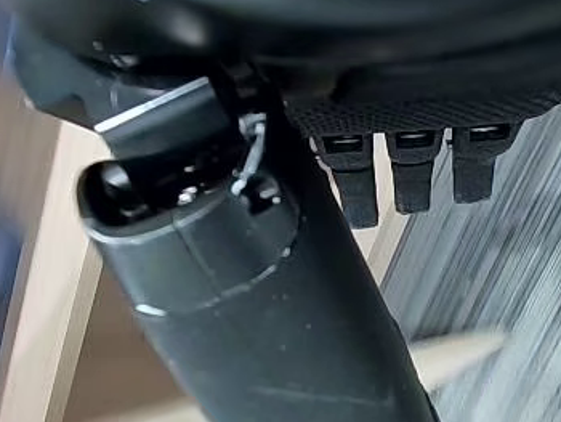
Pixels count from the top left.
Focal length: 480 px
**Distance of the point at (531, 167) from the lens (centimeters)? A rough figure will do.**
roughly 60 centimeters

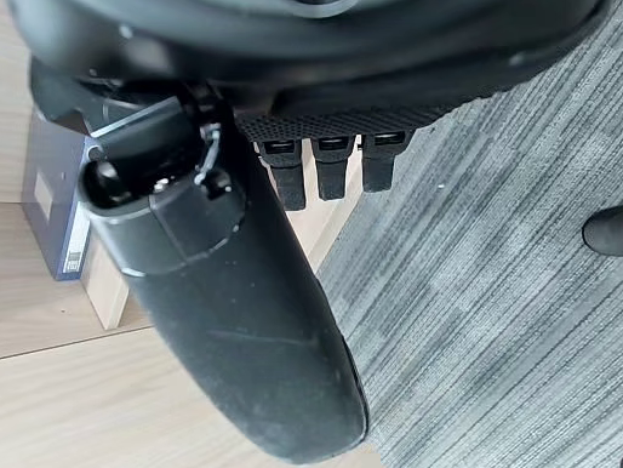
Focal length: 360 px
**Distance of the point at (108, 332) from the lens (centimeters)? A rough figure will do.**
roughly 51 centimeters

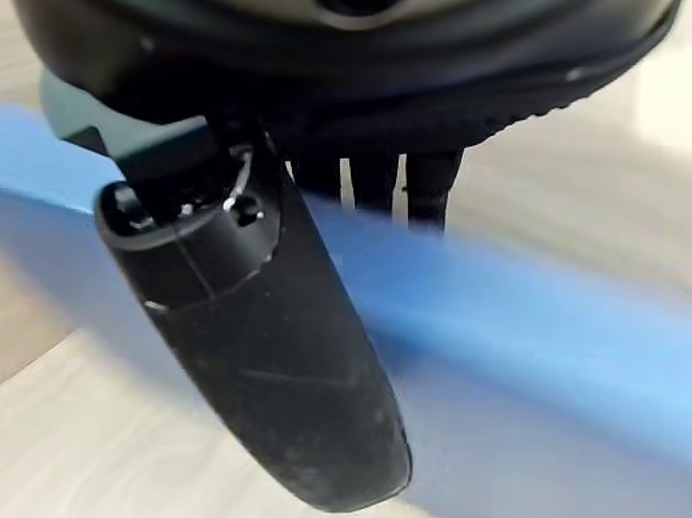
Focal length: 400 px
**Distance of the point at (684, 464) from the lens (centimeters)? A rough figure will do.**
roughly 9 centimeters

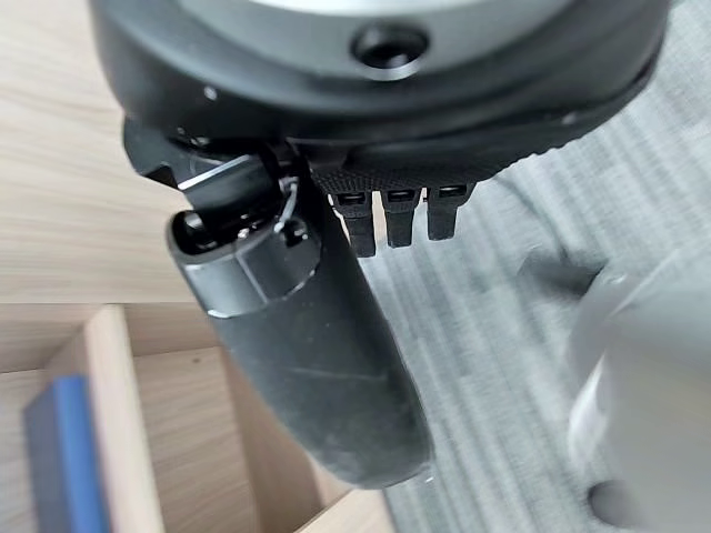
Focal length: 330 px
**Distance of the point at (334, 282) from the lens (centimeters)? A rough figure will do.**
roughly 7 centimeters

